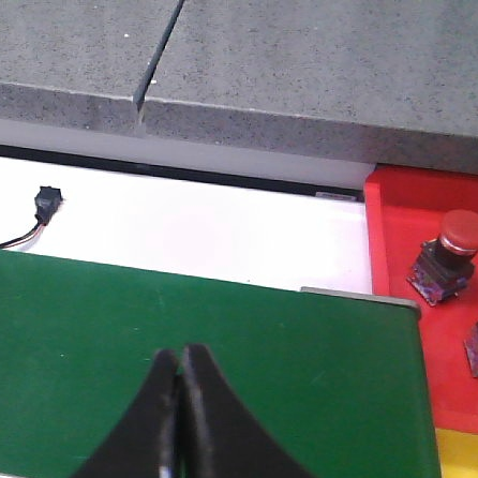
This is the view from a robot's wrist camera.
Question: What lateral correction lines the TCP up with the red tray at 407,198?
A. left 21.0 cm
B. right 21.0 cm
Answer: B. right 21.0 cm

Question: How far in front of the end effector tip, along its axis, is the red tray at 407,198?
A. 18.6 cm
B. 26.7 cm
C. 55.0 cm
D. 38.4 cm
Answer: D. 38.4 cm

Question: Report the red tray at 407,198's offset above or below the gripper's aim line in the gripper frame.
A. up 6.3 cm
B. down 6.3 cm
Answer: B. down 6.3 cm

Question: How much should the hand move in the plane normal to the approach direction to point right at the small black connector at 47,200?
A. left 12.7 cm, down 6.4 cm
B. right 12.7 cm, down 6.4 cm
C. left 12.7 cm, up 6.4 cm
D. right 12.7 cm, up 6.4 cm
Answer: A. left 12.7 cm, down 6.4 cm

